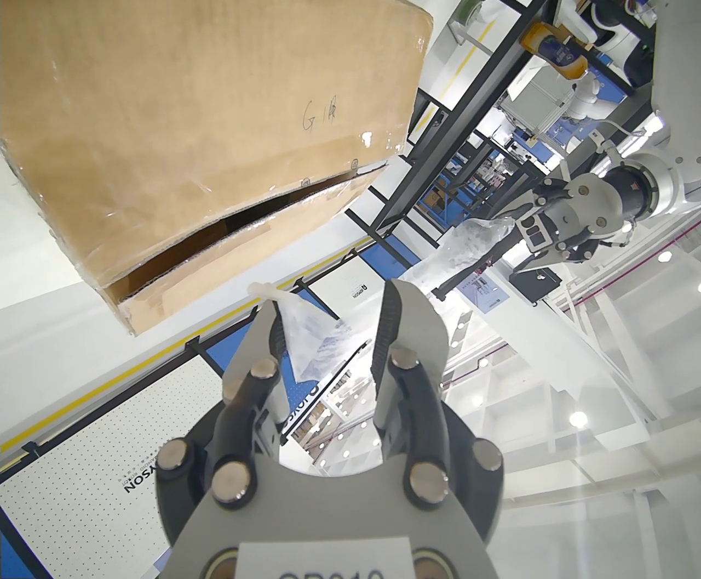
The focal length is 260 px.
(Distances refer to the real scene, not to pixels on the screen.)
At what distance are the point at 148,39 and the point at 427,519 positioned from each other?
169mm

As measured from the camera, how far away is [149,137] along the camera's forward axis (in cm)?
10.5

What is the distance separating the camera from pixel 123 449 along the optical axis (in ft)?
5.239

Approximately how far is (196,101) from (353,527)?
161mm

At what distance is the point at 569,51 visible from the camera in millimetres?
549

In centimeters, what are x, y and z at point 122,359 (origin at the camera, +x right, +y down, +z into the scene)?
(-141.2, 44.0, 164.1)

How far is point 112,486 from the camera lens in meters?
1.469

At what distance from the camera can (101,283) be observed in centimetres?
12.0

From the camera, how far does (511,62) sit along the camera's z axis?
0.661m

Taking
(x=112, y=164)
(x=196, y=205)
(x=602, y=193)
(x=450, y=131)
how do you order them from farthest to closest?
1. (x=450, y=131)
2. (x=602, y=193)
3. (x=196, y=205)
4. (x=112, y=164)

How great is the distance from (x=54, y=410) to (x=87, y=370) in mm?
342

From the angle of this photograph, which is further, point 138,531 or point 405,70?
point 138,531

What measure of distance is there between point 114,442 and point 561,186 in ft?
7.911

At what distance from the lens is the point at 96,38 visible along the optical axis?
2.89 inches

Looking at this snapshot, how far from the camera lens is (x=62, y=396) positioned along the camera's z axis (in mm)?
1406

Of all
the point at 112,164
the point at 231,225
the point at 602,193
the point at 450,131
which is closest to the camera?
the point at 112,164

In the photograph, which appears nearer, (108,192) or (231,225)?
(108,192)

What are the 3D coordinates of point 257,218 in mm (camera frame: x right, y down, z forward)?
(-66, -54, 200)

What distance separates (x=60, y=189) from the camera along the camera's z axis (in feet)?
0.293

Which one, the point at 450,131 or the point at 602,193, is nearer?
the point at 602,193

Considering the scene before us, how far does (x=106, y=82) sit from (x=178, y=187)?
0.050m

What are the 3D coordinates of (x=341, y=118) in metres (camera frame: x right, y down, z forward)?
(-0.001, -0.131, 0.194)

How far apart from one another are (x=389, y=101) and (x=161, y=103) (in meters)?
0.195
